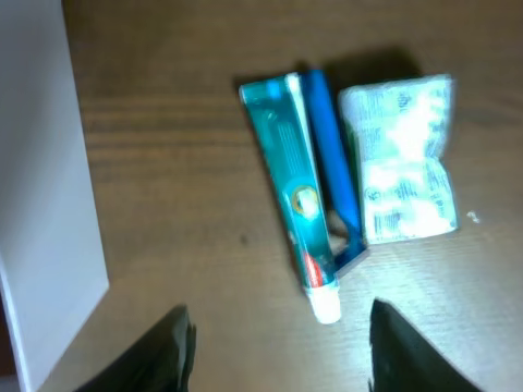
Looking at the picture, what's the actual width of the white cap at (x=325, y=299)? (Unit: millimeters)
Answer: Around 17 millimeters
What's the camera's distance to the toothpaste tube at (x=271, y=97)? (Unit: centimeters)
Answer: Around 19.6 centimeters
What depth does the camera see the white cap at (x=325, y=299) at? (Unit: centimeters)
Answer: Around 21.3 centimeters
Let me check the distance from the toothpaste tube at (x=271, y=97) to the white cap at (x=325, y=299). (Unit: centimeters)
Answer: Around 12.3 centimeters
